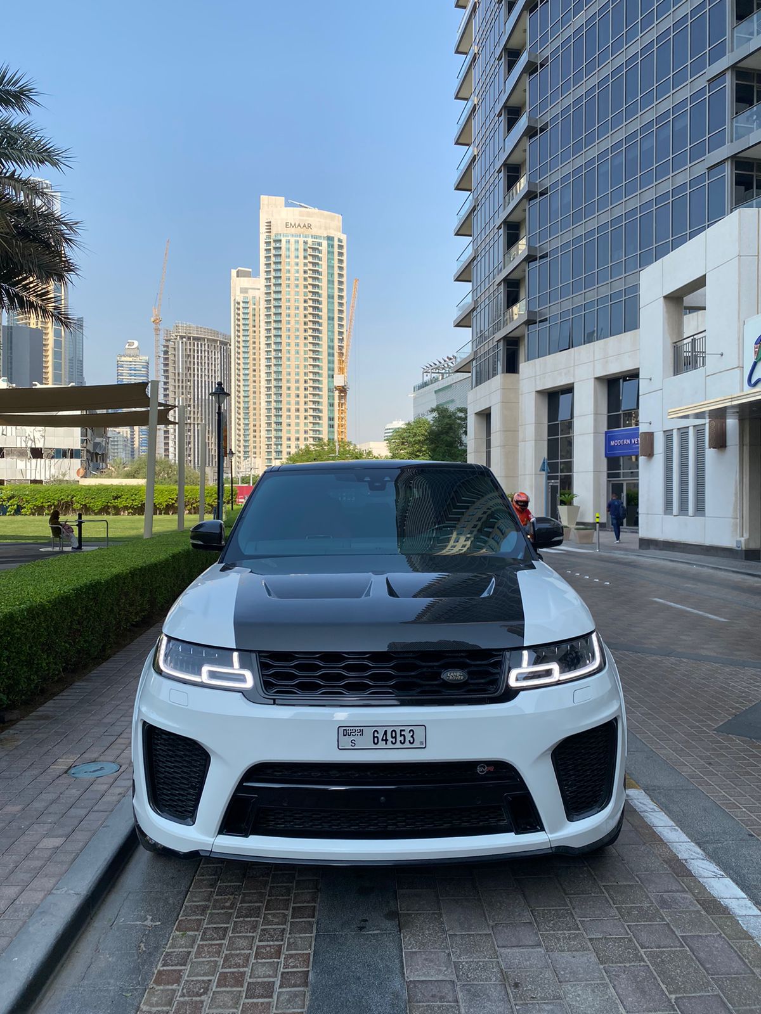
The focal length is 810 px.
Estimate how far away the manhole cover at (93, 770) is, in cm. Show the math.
Edge pixels: (67, 774), (120, 766)
Real size ~ 30.1 cm
Apparent size = sqrt((120 - 67)**2 + (774 - 766)**2) = 54 px
Depth = focal length * real size / apparent size = 810 * 30.1 / 54 = 451.5 cm
